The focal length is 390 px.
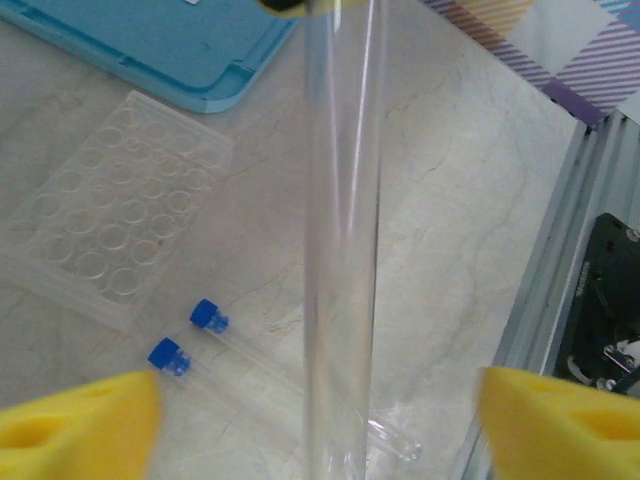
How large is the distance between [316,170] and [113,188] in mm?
148

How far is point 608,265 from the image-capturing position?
35.6cm

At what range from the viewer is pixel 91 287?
22.7 cm

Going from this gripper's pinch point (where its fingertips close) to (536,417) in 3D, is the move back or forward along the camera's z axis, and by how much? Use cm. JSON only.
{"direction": "back", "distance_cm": 2.2}

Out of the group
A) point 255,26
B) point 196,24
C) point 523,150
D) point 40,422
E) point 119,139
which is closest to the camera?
point 40,422

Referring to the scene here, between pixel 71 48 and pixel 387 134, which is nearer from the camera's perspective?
pixel 71 48

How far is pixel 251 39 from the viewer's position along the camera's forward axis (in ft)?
1.154

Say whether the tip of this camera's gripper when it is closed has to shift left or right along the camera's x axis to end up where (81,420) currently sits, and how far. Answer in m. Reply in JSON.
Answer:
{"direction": "left", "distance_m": 0.041}

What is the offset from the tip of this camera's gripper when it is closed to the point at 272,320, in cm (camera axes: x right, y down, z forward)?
(-2.8, 1.6, 15.9)

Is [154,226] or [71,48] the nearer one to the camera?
[154,226]

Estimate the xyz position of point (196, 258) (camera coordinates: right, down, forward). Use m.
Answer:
(-0.076, 0.011, 0.254)

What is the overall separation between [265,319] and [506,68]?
441mm

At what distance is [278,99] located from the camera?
0.338m

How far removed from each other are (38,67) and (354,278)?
10.76 inches

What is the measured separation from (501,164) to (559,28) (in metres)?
0.257

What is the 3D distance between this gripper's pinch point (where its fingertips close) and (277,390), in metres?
0.153

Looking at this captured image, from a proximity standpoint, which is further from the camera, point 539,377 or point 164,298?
point 164,298

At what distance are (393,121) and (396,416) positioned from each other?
0.846ft

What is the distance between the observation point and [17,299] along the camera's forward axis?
0.698 feet

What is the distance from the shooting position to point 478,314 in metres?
0.304

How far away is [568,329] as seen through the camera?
0.321m

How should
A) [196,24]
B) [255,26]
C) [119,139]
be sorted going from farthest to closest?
[255,26], [196,24], [119,139]

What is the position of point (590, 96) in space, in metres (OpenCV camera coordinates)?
(0.378, -0.198, 0.532)

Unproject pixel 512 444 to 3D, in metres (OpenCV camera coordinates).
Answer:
(0.040, 0.041, 0.079)

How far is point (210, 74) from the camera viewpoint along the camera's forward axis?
0.319 metres

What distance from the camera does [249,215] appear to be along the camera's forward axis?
0.917 ft

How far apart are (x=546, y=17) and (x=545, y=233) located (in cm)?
32.1
